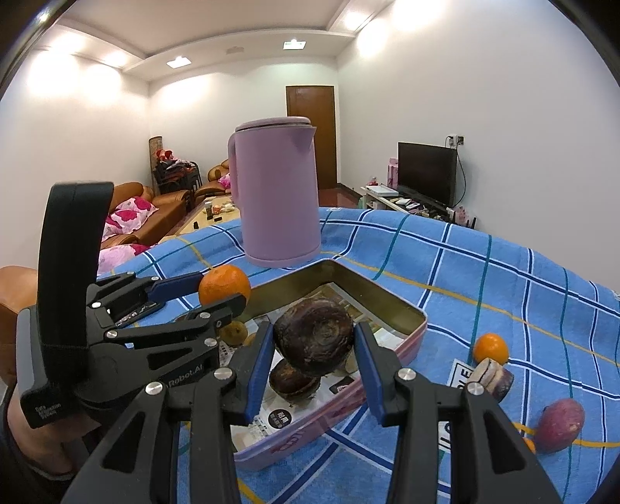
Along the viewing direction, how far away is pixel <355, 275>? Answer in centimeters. ~26.3 centimeters
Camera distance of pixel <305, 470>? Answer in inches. ~4.8 inches
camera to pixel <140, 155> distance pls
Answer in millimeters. ~2962 millimeters
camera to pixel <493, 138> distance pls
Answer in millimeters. ~1020 millimeters
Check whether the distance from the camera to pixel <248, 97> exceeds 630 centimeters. No
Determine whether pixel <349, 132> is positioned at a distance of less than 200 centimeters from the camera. No
